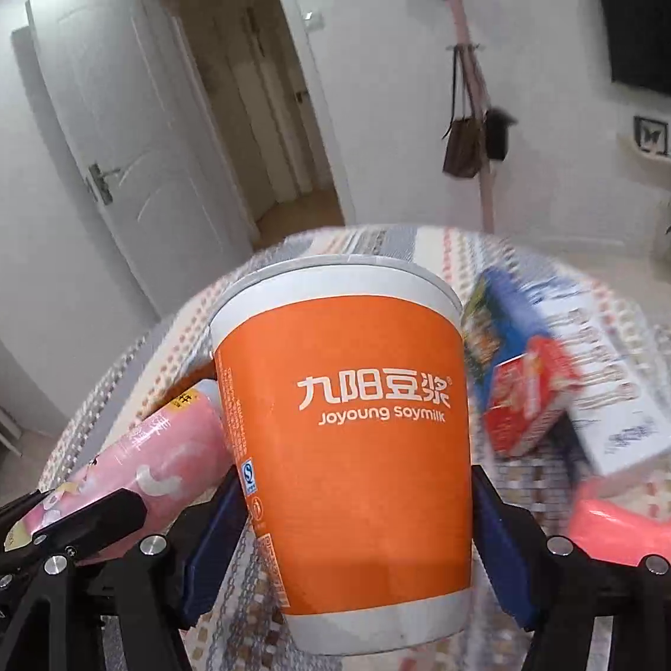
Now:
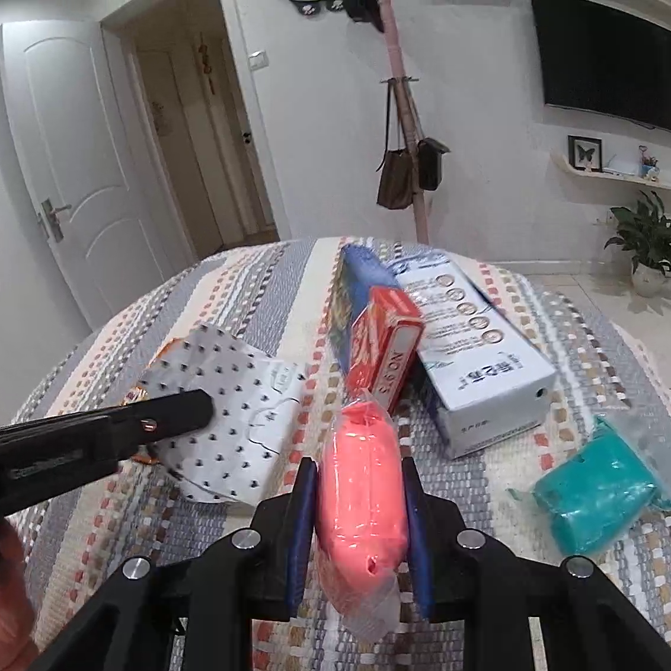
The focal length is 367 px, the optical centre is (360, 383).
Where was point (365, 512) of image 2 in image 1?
hidden
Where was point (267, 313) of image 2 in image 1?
hidden
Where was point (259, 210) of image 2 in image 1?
[312, 167]
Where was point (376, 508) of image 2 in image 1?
hidden
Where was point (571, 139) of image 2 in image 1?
[637, 119]
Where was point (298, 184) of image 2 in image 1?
[359, 147]
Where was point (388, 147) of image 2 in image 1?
[454, 116]
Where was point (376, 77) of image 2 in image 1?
[440, 42]
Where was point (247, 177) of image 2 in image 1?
[301, 136]
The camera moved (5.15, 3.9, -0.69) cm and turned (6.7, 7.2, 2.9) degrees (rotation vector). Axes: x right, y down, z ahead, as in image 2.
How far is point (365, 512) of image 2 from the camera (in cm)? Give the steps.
Same point in image 1: hidden, so can't triangulate
Depth ≈ 9.1 cm
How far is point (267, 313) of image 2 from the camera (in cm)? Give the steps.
Same point in image 1: hidden, so can't triangulate
Depth ≈ 28.5 cm
